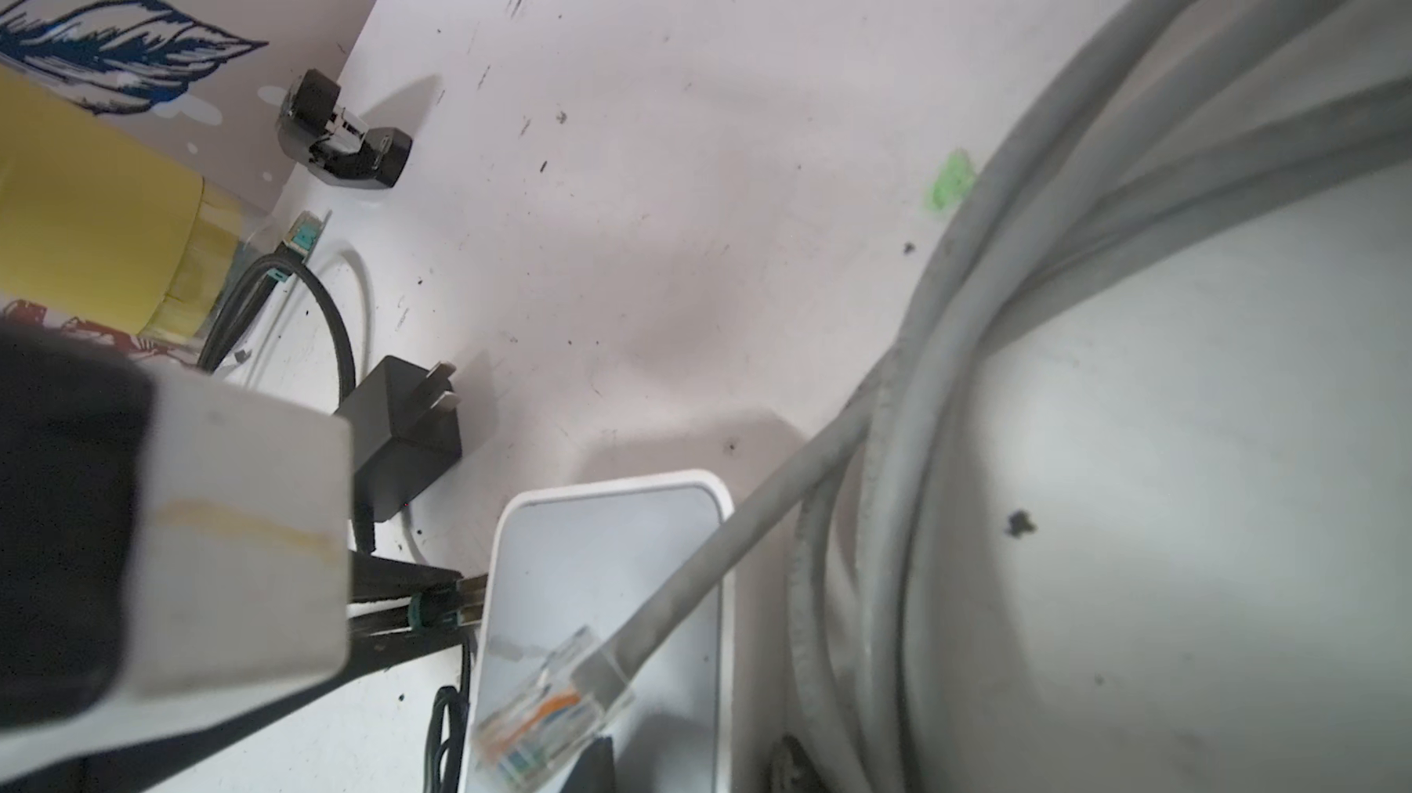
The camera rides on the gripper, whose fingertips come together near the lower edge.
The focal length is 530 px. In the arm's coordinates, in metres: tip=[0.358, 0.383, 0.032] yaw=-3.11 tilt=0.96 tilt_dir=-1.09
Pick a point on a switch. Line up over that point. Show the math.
Switch: pixel (592, 570)
Spot straight below the gripper: (685, 762)
Gap right in the picture ≈ -0.020 m
Gap up in the picture ≈ 0.034 m
Picture right, in the arm's axes = (cos(yaw), sin(yaw)) = (cos(-3.11), sin(-3.11)) = (-1.000, -0.032)
Picture up, in the arm's axes = (-sin(yaw), cos(yaw)) = (0.032, -1.000)
Move = gap right * picture right + gap up * picture up = -0.020 * (-1.000, -0.032) + 0.034 * (0.032, -1.000) = (0.021, -0.033) m
Goal = tip + move = (0.358, 0.383) + (0.021, -0.033) = (0.379, 0.350) m
Length of the move = sqrt(0.021^2 + (-0.033)^2) = 0.039 m
Already lined up (within 0.02 m)? 0.039 >= 0.02, so no
